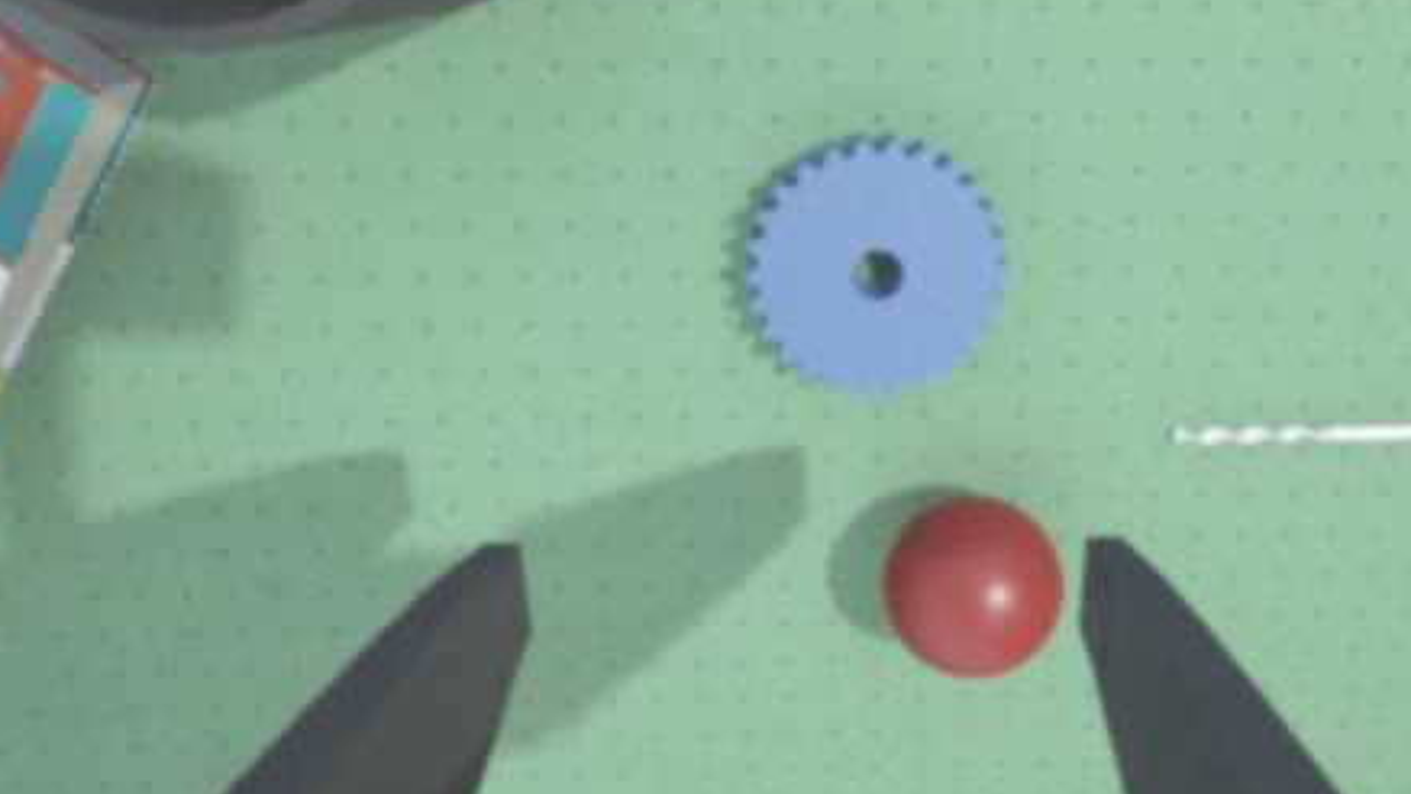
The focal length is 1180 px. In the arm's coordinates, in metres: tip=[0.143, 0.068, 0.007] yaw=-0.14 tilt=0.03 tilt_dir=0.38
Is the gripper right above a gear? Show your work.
Gear: pixel (889, 311)
Spot straight below the gripper: (806, 371)
Offset right in the picture ≈ 0.017 m
Offset up in the picture ≈ 0.018 m
Picture right, in the arm's axes = (cos(yaw), sin(yaw)) = (cos(-0.14), sin(-0.14)) = (0.990, -0.140)
Picture up, in the arm's axes = (-sin(yaw), cos(yaw)) = (0.140, 0.990)
Move = offset right × picture right + offset up × picture up = 0.017 × (0.990, -0.140) + 0.018 × (0.140, 0.990) = (0.019, 0.015) m
Target = tip + move = (0.143, 0.068) + (0.019, 0.015) = (0.162, 0.083) m
Length of the move = √(0.019² + 0.015²) = 0.024 m
Lined up (within 0.02 m)? 0.024 ≥ 0.02, so no
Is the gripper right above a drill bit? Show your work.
Drill bit: pixel (1325, 434)
Spot straight below the gripper: (806, 371)
Offset right in the picture ≈ 0.115 m
Offset up in the picture ≈ -0.016 m
Picture right, in the arm's axes = (cos(yaw), sin(yaw)) = (cos(-0.14), sin(-0.14)) = (0.990, -0.140)
Picture up, in the arm's axes = (-sin(yaw), cos(yaw)) = (0.140, 0.990)
Move = offset right × picture right + offset up × picture up = 0.115 × (0.990, -0.140) + (-0.016) × (0.140, 0.990) = (0.112, -0.032) m
Target = tip + move = (0.143, 0.068) + (0.112, -0.032) = (0.255, 0.036) m
Length of the move = √(0.112² + (-0.032)²) = 0.116 m
Lined up (within 0.02 m)? 0.116 ≥ 0.02, so no
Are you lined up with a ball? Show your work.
Ball: pixel (973, 585)
Spot straight below the gripper: (806, 371)
Offset right in the picture ≈ 0.033 m
Offset up in the picture ≈ -0.033 m
Picture right, in the arm's axes = (cos(yaw), sin(yaw)) = (cos(-0.14), sin(-0.14)) = (0.990, -0.140)
Picture up, in the arm's axes = (-sin(yaw), cos(yaw)) = (0.140, 0.990)
Move = offset right × picture right + offset up × picture up = 0.033 × (0.990, -0.140) + (-0.033) × (0.140, 0.990) = (0.028, -0.037) m
Target = tip + move = (0.143, 0.068) + (0.028, -0.037) = (0.171, 0.031) m
Length of the move = √(0.028² + (-0.037)²) = 0.046 m
Lined up (within 0.02 m)? 0.046 ≥ 0.02, so no
